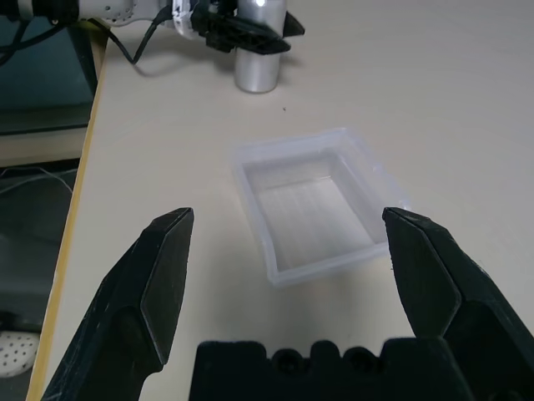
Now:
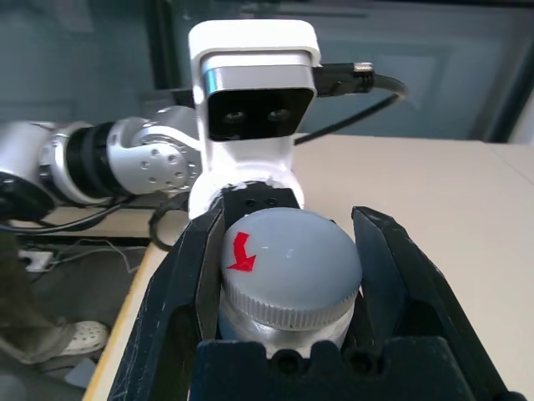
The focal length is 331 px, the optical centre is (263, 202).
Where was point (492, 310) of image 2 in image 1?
[410, 91]
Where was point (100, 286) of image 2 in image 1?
[45, 211]
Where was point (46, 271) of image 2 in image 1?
out of view
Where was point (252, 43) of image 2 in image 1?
out of view
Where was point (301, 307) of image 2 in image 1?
out of view
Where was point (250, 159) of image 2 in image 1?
out of view
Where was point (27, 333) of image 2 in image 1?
out of view
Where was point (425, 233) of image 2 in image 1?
[354, 53]
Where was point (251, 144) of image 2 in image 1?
out of view
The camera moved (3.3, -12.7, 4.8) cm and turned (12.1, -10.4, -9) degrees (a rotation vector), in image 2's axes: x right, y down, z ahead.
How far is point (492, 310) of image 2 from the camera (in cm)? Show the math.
Same point in image 1: (410, 91)
Lens distortion: small
With the camera's turn undone = (410, 91) rotated by (-12.1, 10.4, 9) degrees = (492, 187)
Disparity in y = 187 - 310 = -123 px
Pixels from centre = 187 - 202 = -15 px
Depth = (focal length * move down - pixels from centre * move ahead) / disparity = (331 * (-12.7) - (-15) * 4.8) / (-123) = (-4203.7 - (-72)) / (-123) = -4131.7 / (-123) = 33.6 cm
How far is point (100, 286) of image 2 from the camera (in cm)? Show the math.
Same point in image 1: (45, 211)
Lens distortion: small
With the camera's turn undone = (45, 211) rotated by (-12.1, 10.4, 9) degrees = (116, 250)
Disparity in y = 250 - 286 = -36 px
Pixels from centre = 250 - 202 = 48 px
Depth = (focal length * move down - pixels from centre * move ahead) / disparity = (331 * (-12.7) - 48 * 4.8) / (-36) = (-4203.7 - 230.4) / (-36) = -4434.1 / (-36) = 123.2 cm
